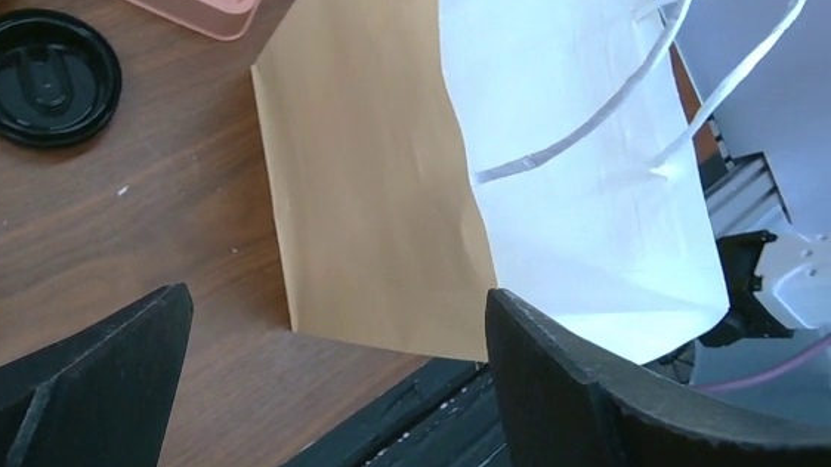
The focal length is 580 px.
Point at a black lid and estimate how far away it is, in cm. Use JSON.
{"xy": [40, 76], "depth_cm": 37.1}
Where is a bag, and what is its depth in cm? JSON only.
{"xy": [405, 188], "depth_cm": 24.7}
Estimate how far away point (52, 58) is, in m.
0.38
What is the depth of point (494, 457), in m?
0.49
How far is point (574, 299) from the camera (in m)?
0.25
